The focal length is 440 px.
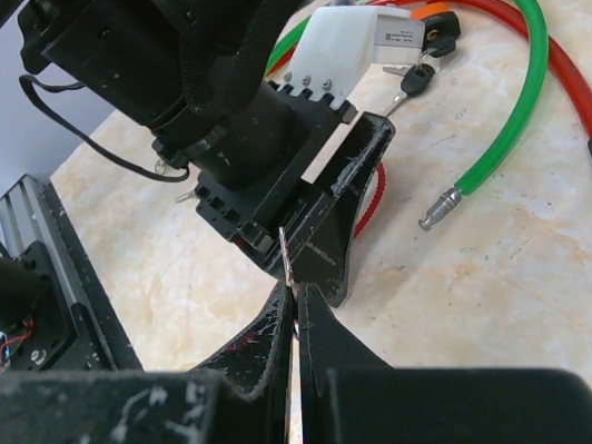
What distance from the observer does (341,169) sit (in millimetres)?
228

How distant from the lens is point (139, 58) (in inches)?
6.72

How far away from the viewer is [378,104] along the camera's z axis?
1.240 ft

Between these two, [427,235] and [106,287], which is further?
[106,287]

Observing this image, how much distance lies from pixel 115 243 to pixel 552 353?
416 millimetres

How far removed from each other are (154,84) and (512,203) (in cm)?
21.6

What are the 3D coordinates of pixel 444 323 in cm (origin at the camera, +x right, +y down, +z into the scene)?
(8.7, 5.9, 24.9)

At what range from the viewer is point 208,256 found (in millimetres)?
383

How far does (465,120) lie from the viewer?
12.60 inches

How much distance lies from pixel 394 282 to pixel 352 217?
0.204 ft

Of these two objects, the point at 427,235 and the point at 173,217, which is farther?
the point at 173,217

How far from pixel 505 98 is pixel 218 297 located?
0.27 m

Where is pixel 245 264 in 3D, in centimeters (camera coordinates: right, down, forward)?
(-4.1, 3.4, 35.6)

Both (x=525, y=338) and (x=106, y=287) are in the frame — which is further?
(x=106, y=287)

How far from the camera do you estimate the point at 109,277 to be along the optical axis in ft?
1.45

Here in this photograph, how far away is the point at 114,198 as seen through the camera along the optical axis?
1.718 ft

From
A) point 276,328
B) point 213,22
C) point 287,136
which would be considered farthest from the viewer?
point 287,136

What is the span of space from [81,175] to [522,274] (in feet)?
1.85

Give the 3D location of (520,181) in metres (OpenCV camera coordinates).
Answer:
(0.143, -0.025, 0.271)

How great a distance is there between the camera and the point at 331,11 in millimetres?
242

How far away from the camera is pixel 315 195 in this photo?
219mm

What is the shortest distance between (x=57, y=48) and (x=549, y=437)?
7.43 inches

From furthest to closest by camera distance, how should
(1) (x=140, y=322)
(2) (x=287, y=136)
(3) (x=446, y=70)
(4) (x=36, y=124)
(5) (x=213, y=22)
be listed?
(4) (x=36, y=124) > (1) (x=140, y=322) > (3) (x=446, y=70) > (2) (x=287, y=136) > (5) (x=213, y=22)
